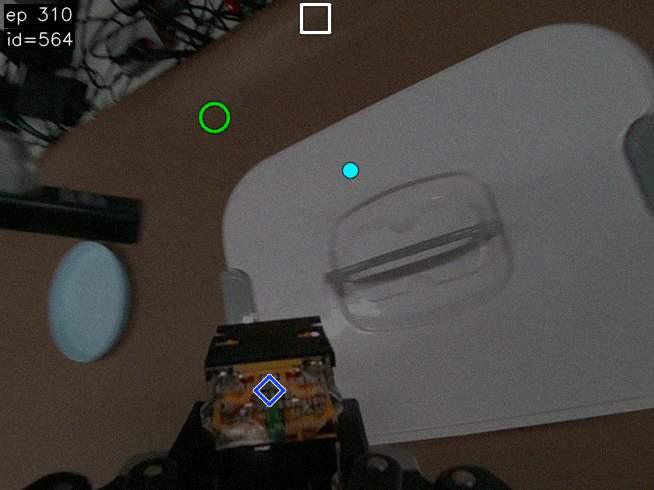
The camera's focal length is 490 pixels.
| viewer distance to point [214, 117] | 26 in. |
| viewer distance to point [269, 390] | 5 in. |
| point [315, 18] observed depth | 23 in. |
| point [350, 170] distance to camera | 14 in. |
